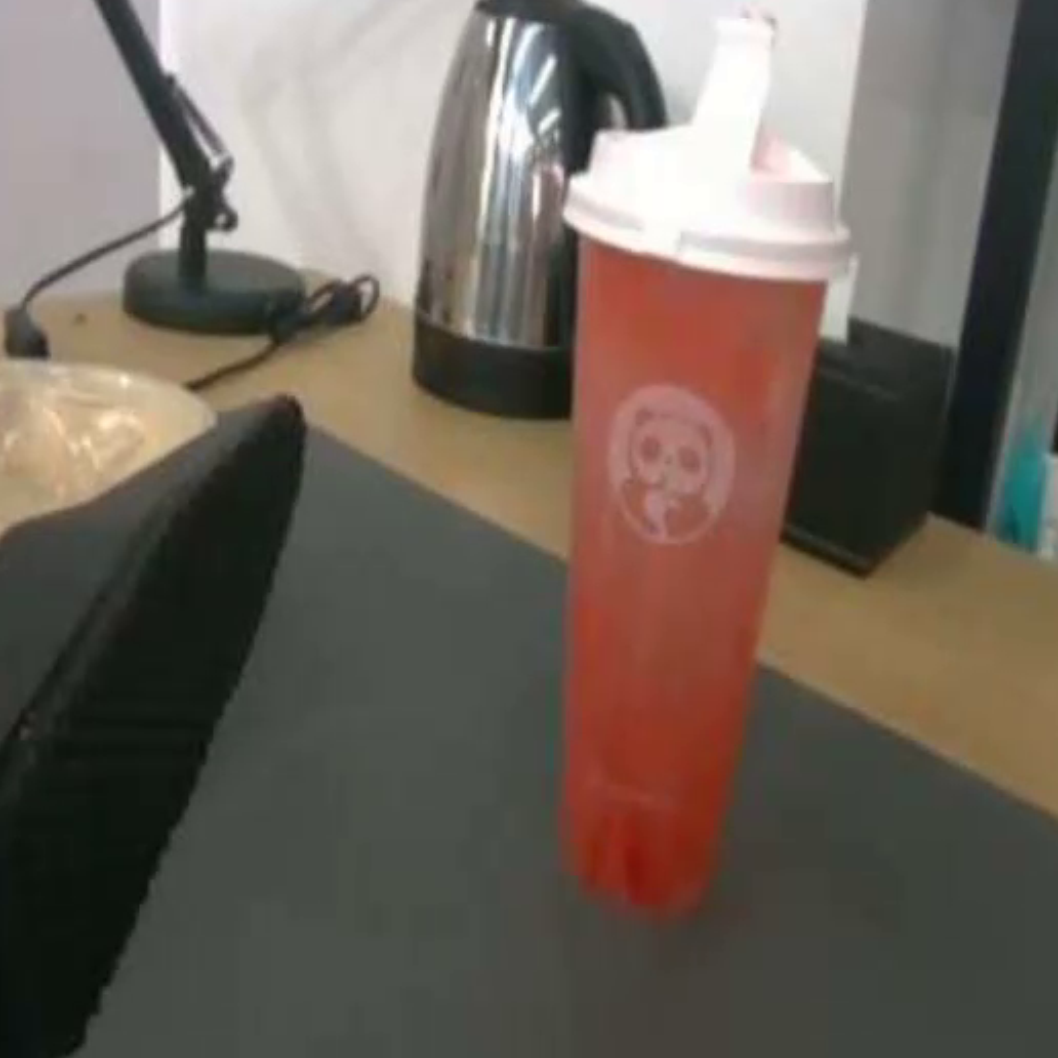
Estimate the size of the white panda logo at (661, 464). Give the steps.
True size ≈ 3.7 cm
Endpoints: (609, 464), (733, 464)
Apparent size = 733 - 609 = 124 px
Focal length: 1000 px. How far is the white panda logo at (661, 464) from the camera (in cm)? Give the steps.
Depth = focal length × true size / apparent size = 1000 × 3.7 / 124 = 29.8 cm
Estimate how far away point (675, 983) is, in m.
0.315
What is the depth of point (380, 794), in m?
0.369
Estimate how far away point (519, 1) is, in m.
0.720
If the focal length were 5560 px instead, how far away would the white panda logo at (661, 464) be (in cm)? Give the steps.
Depth = focal length × true size / apparent size = 5560 × 3.7 / 124 = 165.9 cm
